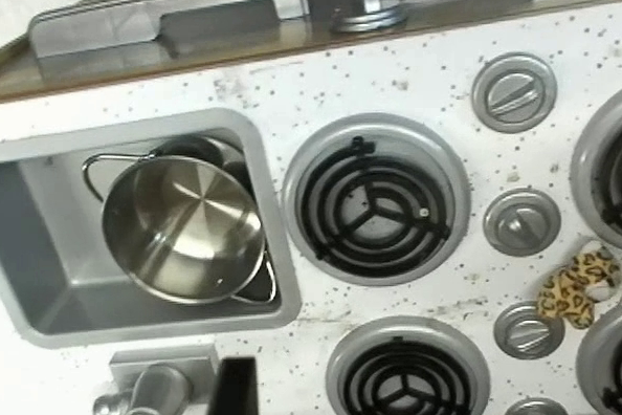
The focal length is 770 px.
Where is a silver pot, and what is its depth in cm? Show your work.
Location: (183, 233)
Endpoints: (103, 230), (262, 227)
Size in the image = sqrt((262 - 103)^2 + (230 - 227)^2) = 159 px
Actual size: about 12.8 cm
Distance = focal length * actual size / size in the image = 770 * 12.8 / 159 = 62.0 cm
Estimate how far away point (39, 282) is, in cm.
64.9
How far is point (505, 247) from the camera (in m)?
0.553
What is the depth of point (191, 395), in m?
0.658
